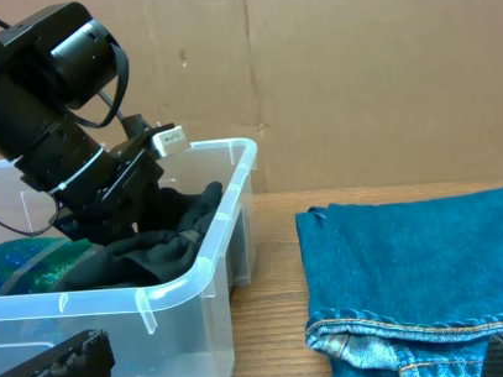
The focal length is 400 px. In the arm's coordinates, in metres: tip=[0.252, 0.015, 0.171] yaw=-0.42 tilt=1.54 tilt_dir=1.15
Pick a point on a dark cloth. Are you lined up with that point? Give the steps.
Dark cloth: pixel (147, 258)
Going straight down, the gripper lands: below the image
Error right in the image ≈ -0.127 m
Error up in the image ≈ 0.193 m
Image right, in the arm's axes = (cos(yaw), sin(yaw)) = (cos(-0.42), sin(-0.42)) = (0.913, -0.408)
Image up, in the arm's axes = (-sin(yaw), cos(yaw)) = (0.408, 0.913)
Move = error right × image right + error up × image up = -0.127 × (0.913, -0.408) + 0.193 × (0.408, 0.913) = (-0.037, 0.228) m
Goal = tip + move = (0.252, 0.015) + (-0.037, 0.228) = (0.215, 0.243) m
Length of the move = √((-0.037)² + 0.228²) = 0.231 m
Lined up (within 0.02 m)? 0.231 ≥ 0.02, so no
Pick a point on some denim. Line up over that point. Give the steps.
Denim: pixel (439, 273)
Going straight down, the gripper lands: below the image
Error right in the image ≈ 0.107 m
Error up in the image ≈ 0.208 m
Image right, in the arm's axes = (cos(yaw), sin(yaw)) = (cos(-0.42), sin(-0.42)) = (0.913, -0.408)
Image up, in the arm's axes = (-sin(yaw), cos(yaw)) = (0.408, 0.913)
Move = error right × image right + error up × image up = 0.107 × (0.913, -0.408) + 0.208 × (0.408, 0.913) = (0.183, 0.146) m
Goal = tip + move = (0.252, 0.015) + (0.183, 0.146) = (0.435, 0.161) m
Length of the move = √(0.183² + 0.146²) = 0.234 m
Already lined up (within 0.02 m)? 0.234 ≥ 0.02, so no
